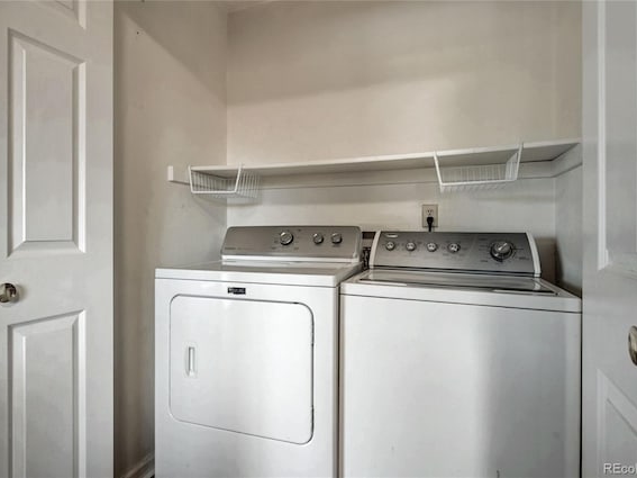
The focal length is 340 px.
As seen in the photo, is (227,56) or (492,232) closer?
(492,232)

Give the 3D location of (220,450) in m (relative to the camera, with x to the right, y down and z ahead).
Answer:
(-0.38, 0.83, 1.32)

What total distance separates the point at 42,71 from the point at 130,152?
481 millimetres

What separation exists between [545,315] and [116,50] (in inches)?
75.7

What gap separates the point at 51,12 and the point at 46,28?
0.06m

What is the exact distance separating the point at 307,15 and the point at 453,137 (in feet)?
3.86

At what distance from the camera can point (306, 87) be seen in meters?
2.07

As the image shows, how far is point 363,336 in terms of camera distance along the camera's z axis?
47.7 inches

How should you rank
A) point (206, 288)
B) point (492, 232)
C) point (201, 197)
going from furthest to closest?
point (201, 197), point (492, 232), point (206, 288)

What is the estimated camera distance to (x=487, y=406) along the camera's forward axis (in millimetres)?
1076

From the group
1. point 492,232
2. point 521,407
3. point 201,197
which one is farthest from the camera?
point 201,197

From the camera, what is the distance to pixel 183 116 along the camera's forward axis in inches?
72.6

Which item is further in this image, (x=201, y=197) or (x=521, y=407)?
(x=201, y=197)

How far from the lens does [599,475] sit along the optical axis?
0.77 meters

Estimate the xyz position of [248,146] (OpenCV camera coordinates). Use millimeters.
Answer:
(-459, -607, 2209)

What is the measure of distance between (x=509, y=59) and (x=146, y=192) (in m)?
1.91

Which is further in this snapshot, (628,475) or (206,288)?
(206,288)

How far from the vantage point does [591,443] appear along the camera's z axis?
0.85 m

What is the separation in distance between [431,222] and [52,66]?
5.58ft

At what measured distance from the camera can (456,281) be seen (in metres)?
1.27

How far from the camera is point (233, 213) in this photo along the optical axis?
87.5 inches

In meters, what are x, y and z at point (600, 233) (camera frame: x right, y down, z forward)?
(0.64, -0.01, 0.77)

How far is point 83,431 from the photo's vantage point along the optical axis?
118cm
